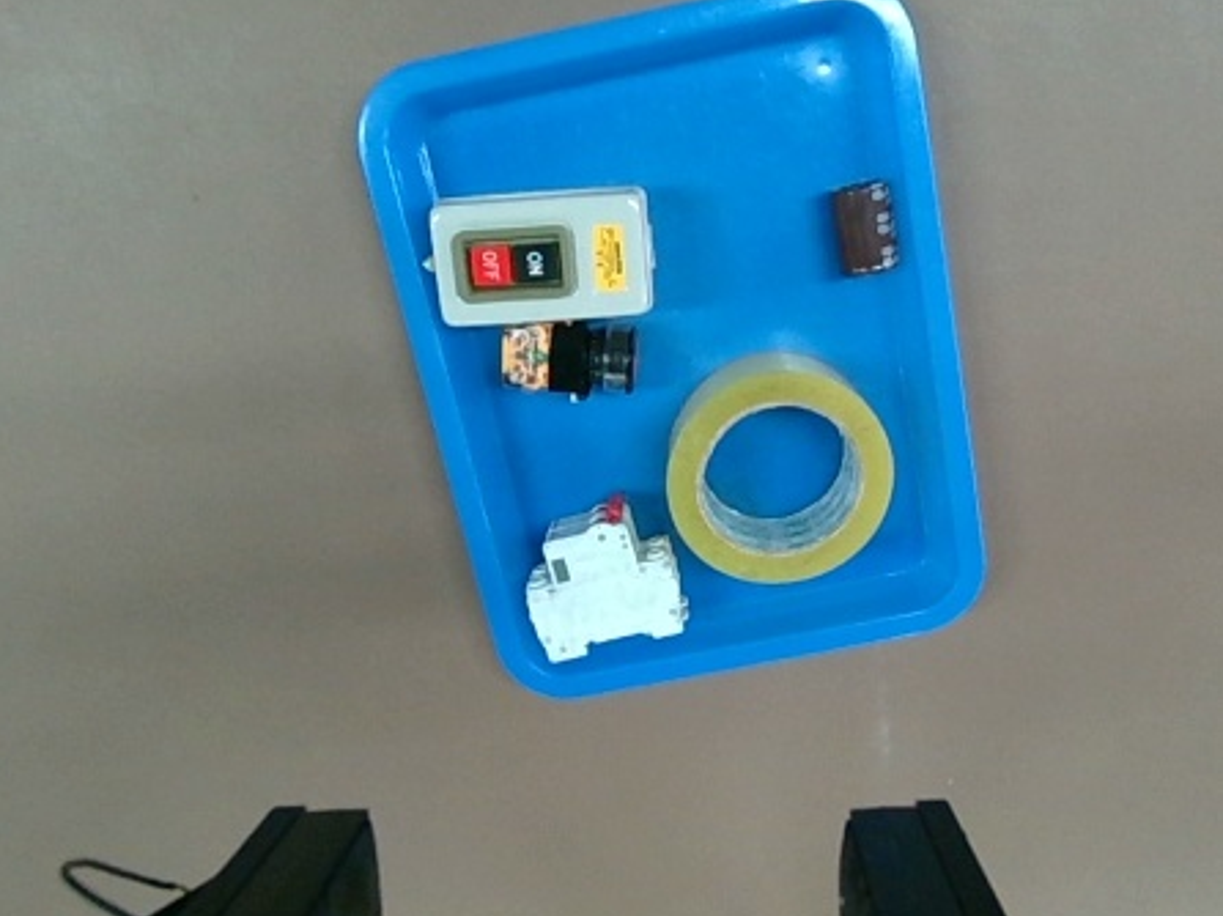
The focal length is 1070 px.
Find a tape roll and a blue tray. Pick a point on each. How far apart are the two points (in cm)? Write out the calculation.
Tape roll: pixel (793, 547), depth ≈ 54.0 cm
Blue tray: pixel (739, 105), depth ≈ 51.5 cm
Gap across the image ≈ 21.8 cm
Depth gap = 54.0 − 51.5 = 2.5 cm
Total distance = √(gap across the image² + depth gap²) = √(21.8² + 2.5²) = 21.9 cm
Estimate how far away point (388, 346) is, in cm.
54.9
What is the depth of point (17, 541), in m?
0.579
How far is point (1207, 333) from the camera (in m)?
0.550
